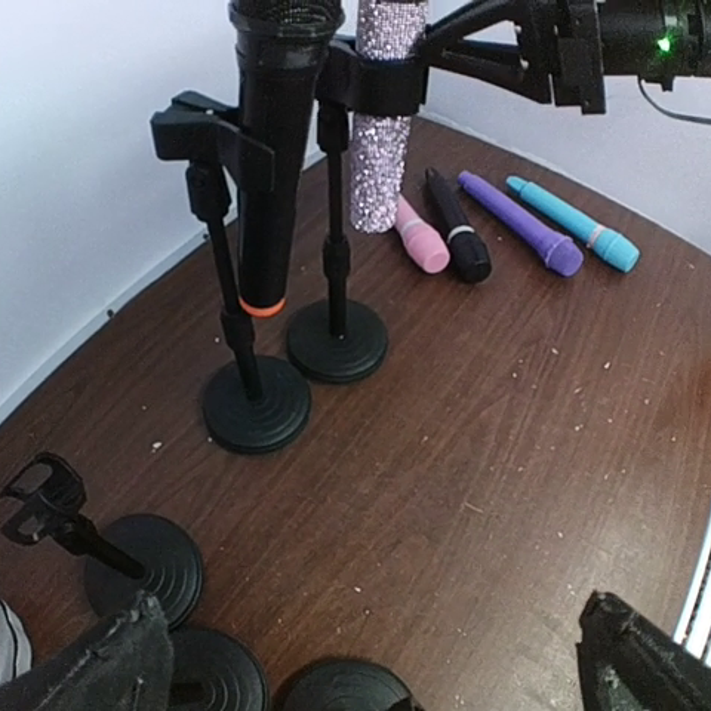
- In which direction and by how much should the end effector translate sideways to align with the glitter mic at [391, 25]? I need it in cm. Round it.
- Right by 1 centimeter
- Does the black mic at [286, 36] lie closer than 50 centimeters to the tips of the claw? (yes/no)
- Yes
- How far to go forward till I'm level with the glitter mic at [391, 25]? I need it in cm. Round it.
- 24 centimeters
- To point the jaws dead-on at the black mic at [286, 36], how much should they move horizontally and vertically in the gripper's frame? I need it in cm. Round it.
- Left by 4 centimeters / up by 14 centimeters
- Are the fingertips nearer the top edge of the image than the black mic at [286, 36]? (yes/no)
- No
